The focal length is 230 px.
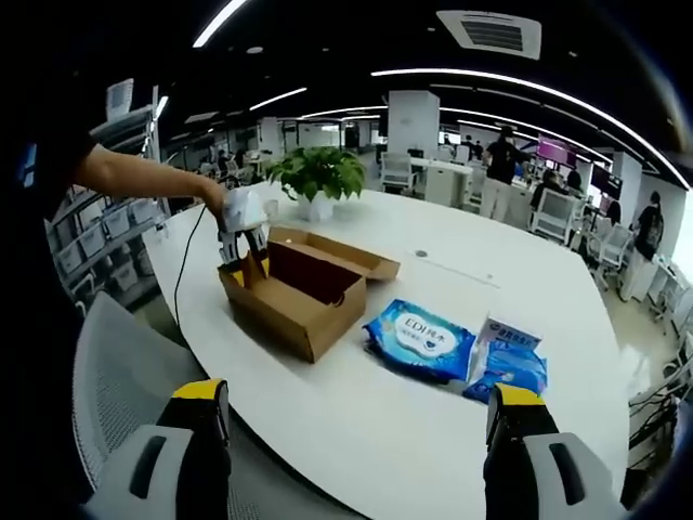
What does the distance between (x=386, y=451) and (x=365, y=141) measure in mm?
6229

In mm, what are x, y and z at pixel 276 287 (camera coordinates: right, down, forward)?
(-191, 22, 523)

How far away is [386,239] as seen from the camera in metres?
0.73

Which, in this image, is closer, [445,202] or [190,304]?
[190,304]

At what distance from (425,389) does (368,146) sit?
6.09m

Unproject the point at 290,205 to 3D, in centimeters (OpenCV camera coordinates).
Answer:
(-33.4, -36.9, 108.6)

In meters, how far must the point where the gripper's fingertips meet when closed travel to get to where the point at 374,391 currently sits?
0.22

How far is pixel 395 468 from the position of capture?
213mm

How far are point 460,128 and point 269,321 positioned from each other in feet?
21.98

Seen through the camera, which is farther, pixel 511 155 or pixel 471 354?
pixel 511 155

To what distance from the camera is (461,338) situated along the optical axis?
350mm

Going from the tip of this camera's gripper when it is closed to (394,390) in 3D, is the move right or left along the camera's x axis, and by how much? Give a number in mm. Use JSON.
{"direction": "right", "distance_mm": 46}

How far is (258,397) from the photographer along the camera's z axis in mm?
295

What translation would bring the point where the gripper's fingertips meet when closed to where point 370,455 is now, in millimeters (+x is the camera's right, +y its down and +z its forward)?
(7, 172, 103)

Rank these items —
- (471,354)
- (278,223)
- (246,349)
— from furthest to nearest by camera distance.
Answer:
(278,223)
(246,349)
(471,354)

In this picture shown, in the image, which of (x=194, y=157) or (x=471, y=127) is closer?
(x=194, y=157)

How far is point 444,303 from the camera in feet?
1.56

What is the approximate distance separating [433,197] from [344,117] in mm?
3831

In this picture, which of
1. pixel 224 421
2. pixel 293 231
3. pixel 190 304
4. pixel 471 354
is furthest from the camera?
pixel 293 231

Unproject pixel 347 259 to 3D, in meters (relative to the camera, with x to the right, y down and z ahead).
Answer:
(-0.026, -0.050, 0.606)

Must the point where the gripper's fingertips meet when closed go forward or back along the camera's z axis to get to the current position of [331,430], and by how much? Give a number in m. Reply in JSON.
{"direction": "forward", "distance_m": 0.133}

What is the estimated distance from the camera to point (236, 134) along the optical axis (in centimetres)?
464.5

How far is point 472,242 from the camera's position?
746mm

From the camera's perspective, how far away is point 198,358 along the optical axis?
1.119 feet

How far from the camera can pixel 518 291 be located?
1.648 feet

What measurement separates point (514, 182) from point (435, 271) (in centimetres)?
303.6

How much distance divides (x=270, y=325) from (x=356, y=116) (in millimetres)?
6176
